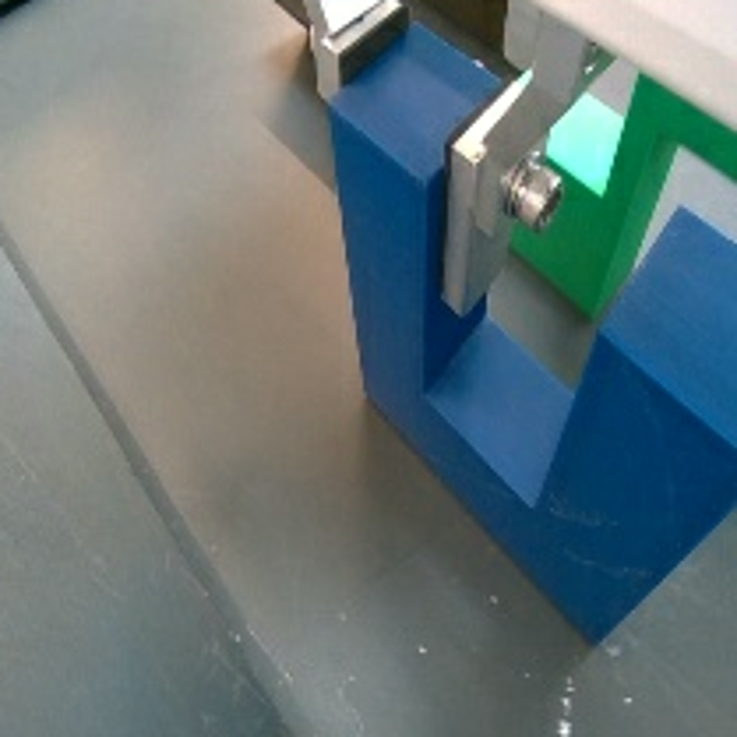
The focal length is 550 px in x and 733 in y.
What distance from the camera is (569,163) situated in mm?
188

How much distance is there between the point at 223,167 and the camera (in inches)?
10.45

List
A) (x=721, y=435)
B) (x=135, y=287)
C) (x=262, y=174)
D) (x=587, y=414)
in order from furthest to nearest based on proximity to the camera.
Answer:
(x=262, y=174), (x=135, y=287), (x=587, y=414), (x=721, y=435)

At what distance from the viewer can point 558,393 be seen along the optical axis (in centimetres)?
16.4

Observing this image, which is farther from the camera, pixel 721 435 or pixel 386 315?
pixel 386 315

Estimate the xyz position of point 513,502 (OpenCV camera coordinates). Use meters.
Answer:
(0.042, 0.029, 0.158)

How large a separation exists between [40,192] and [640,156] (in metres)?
0.264

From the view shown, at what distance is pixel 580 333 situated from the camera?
21.3 cm

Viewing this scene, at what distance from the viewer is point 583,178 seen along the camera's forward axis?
185mm

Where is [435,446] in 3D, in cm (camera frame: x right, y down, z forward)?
(2.2, 1.9, 18.2)

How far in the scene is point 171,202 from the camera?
0.849 ft

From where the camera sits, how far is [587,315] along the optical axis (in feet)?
0.706

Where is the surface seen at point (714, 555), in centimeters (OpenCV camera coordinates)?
(11.3, 4.6, 17.6)

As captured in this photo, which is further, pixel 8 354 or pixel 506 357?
pixel 8 354

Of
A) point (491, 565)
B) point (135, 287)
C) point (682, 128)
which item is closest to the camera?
point (682, 128)

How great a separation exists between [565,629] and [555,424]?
50 millimetres

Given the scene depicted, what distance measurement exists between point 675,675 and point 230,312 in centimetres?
18.5

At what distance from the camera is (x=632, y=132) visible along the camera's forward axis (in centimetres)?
16.2

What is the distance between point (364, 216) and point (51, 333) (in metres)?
0.149

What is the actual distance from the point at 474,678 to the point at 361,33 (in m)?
0.140

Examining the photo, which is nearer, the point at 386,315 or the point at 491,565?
the point at 386,315

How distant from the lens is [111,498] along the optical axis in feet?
0.592

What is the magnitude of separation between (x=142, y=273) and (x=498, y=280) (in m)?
0.154
